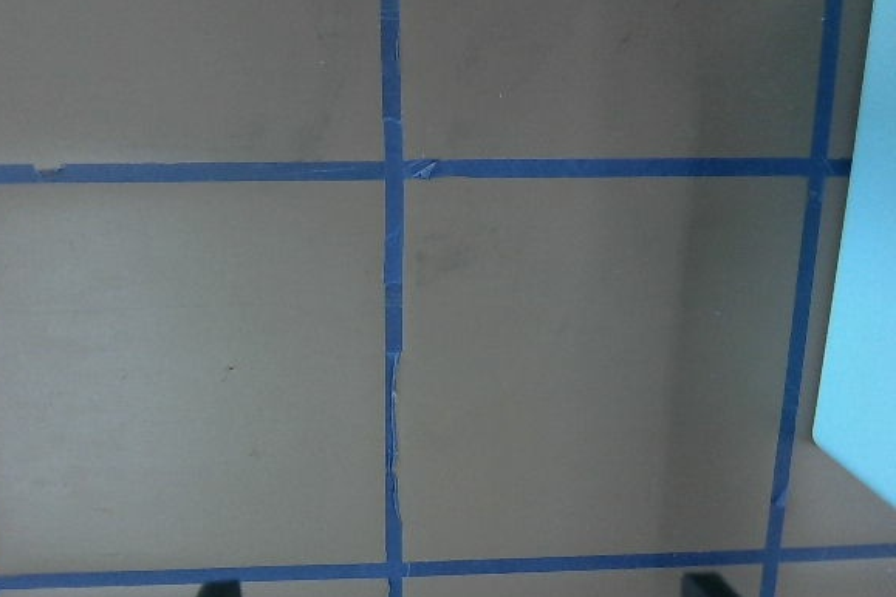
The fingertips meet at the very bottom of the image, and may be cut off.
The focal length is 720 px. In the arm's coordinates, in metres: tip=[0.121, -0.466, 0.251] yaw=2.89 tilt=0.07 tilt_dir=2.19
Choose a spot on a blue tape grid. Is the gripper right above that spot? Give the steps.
Blue tape grid: at (819, 166)
Where the gripper would land: (403, 365)
Offset right in the image ~ 0.235 m
Offset up in the image ~ 0.107 m
Image right, in the arm's axes = (cos(yaw), sin(yaw)) = (cos(2.89), sin(2.89)) = (-0.969, 0.249)
Image up, in the arm's axes = (-sin(yaw), cos(yaw)) = (-0.249, -0.969)
Move = offset right * image right + offset up * image up = 0.235 * (-0.969, 0.249) + 0.107 * (-0.249, -0.969) = (-0.254, -0.045) m
Goal = tip + move = (0.121, -0.466) + (-0.254, -0.045) = (-0.133, -0.511) m
Length of the move = sqrt((-0.254)**2 + (-0.045)**2) = 0.258 m
Lined up (within 0.02 m)? 0.258 >= 0.02, so no
